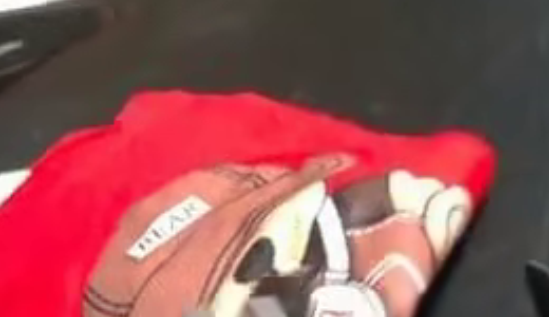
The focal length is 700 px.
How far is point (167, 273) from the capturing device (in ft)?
0.854

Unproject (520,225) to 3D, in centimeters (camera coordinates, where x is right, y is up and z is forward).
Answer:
(9.8, -2.7, 26.8)

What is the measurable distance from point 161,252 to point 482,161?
0.130 meters

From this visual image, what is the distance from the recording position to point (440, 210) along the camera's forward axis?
0.824ft

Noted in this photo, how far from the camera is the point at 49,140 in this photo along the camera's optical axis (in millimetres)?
543

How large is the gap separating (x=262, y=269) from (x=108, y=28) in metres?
0.509

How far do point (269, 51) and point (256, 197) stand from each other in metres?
0.255

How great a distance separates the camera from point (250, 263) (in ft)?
0.865

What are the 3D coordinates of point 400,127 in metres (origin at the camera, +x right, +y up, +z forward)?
(0.066, 0.016, 0.358)

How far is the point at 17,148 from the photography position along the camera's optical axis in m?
0.553

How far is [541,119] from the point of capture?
1.022ft

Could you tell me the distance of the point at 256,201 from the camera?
0.868 feet

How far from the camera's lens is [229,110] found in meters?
0.358

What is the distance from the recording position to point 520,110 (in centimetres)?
32.5

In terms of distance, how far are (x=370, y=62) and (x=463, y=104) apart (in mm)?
93

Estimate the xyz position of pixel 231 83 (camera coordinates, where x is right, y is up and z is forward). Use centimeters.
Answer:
(-2.8, 5.2, 49.0)
